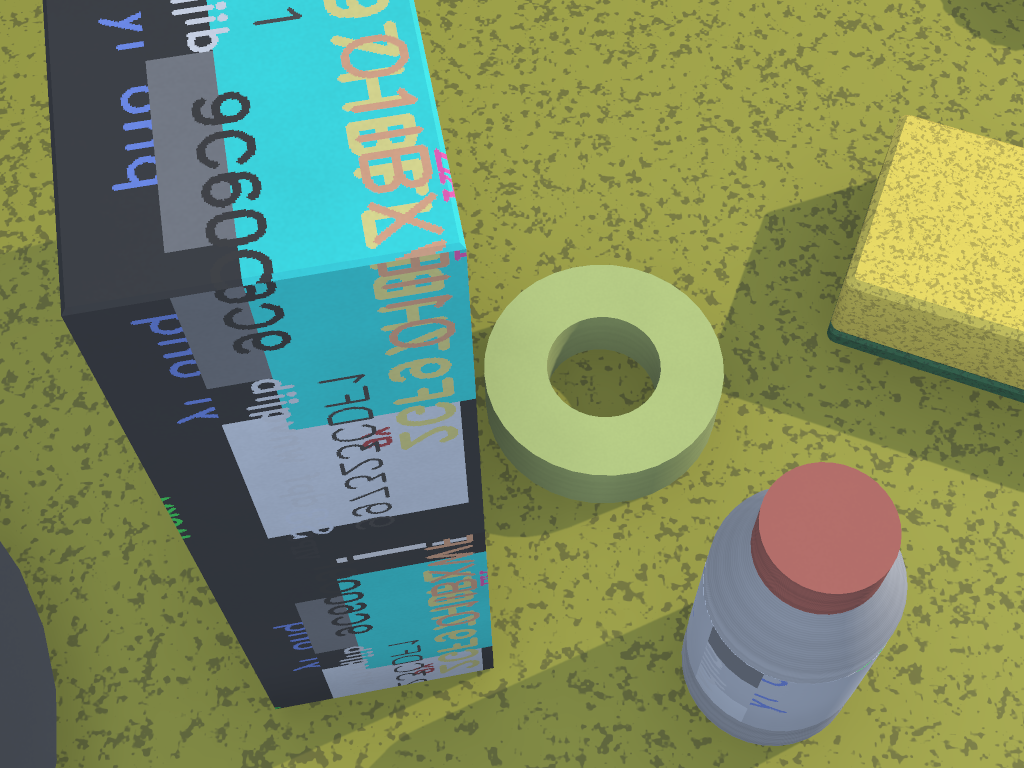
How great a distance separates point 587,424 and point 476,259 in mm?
76

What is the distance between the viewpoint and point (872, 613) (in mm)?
326

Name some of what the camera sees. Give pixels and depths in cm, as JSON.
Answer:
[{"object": "bottle", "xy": [795, 604], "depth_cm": 31.9}]

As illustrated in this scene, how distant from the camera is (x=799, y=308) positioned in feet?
1.476

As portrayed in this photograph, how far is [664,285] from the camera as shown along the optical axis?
43.2 cm

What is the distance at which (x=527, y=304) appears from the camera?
429mm

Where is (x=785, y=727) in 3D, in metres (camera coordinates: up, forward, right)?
(-0.085, 0.372, 0.068)

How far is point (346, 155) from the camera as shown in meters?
0.224

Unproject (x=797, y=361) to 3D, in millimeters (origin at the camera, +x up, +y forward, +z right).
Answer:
(7, 441, 84)

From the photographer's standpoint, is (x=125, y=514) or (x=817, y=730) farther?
(x=125, y=514)

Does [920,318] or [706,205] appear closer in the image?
[920,318]

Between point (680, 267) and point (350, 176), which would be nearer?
point (350, 176)

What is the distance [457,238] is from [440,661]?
0.191 meters

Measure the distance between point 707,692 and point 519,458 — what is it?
84 mm

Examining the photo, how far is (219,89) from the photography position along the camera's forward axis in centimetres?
23.0

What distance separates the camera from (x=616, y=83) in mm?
490

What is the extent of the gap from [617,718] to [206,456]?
0.568 feet

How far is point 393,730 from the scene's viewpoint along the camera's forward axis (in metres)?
0.391
